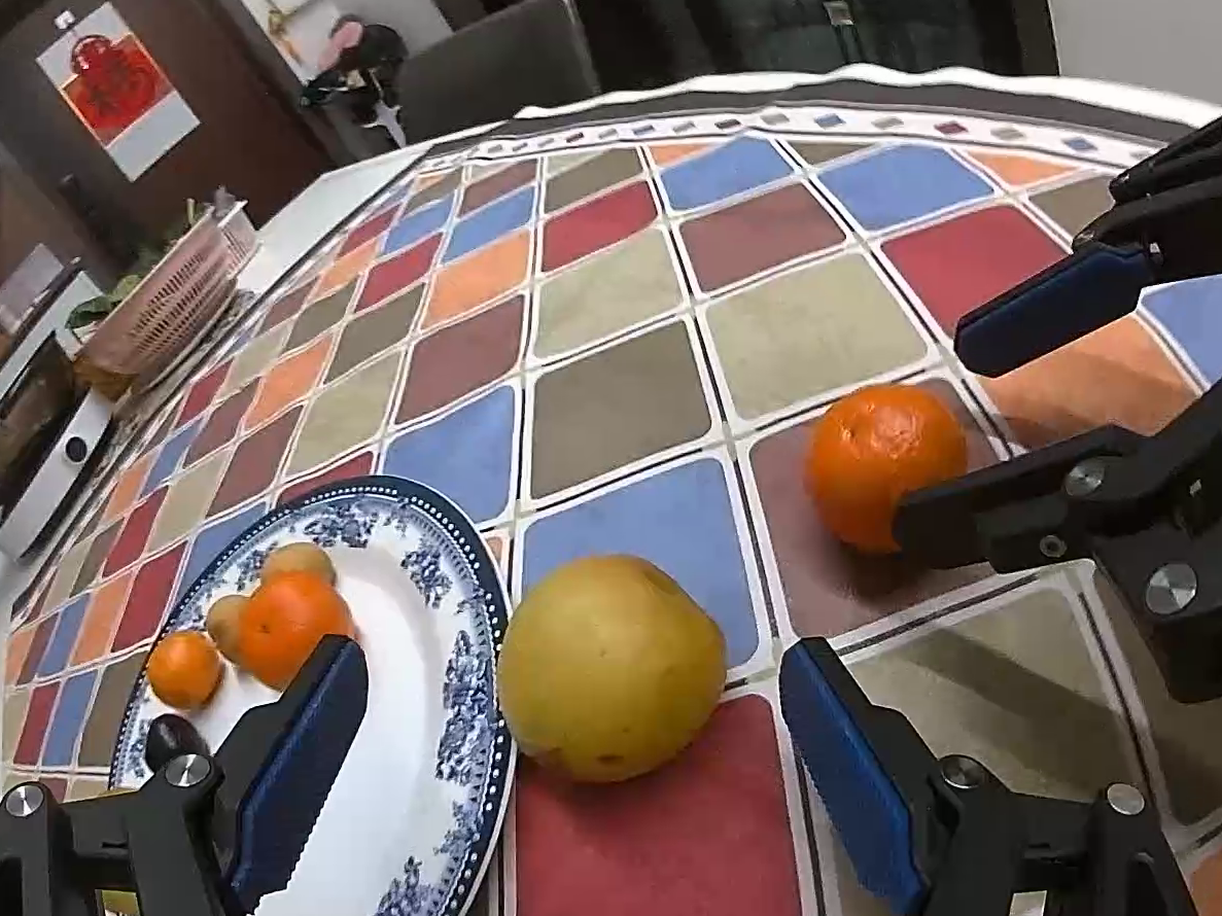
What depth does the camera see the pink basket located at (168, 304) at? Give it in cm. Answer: About 56.0 centimeters
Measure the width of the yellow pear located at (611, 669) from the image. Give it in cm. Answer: About 4.8 centimeters
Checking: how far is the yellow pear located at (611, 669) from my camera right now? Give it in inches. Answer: About 4.5 inches
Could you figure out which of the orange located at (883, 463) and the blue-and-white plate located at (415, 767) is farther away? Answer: The blue-and-white plate
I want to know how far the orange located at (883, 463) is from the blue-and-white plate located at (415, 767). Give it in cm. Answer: About 14.4 centimeters
